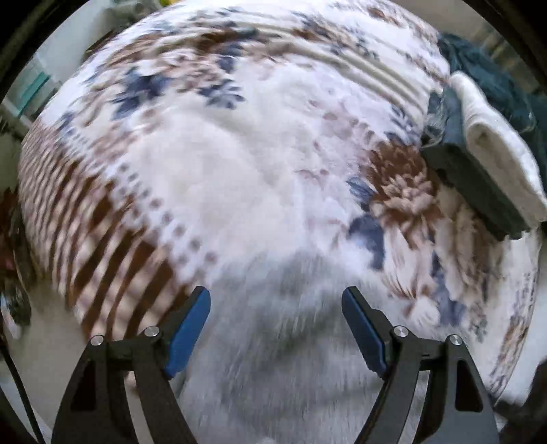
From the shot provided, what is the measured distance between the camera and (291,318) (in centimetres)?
19.9

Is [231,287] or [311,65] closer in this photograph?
[231,287]

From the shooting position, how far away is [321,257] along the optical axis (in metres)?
0.221

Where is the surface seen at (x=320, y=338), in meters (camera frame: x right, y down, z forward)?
(0.045, 0.113, 0.196)

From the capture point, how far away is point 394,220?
0.808ft

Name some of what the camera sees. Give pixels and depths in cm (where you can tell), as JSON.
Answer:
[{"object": "folded white towel", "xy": [495, 146]}, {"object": "floral blanket", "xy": [239, 164], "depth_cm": 23.1}, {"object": "folded dark garment", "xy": [475, 184]}, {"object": "grey fleecy pants", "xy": [291, 341], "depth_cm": 19.1}]

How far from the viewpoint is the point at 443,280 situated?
0.793 feet

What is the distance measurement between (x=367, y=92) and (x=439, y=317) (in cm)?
39.6

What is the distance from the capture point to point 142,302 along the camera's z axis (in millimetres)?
175

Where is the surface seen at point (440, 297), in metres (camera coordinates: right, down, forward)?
(0.247, 0.102, 0.233)

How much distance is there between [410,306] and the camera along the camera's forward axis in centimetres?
22.3

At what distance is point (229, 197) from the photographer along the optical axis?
0.220 metres

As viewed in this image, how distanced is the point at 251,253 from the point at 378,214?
6.46 inches

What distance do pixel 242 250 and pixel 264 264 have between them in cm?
2.6

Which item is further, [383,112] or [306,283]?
[383,112]

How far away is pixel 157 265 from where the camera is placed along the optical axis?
0.188 m

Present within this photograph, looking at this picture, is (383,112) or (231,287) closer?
(231,287)
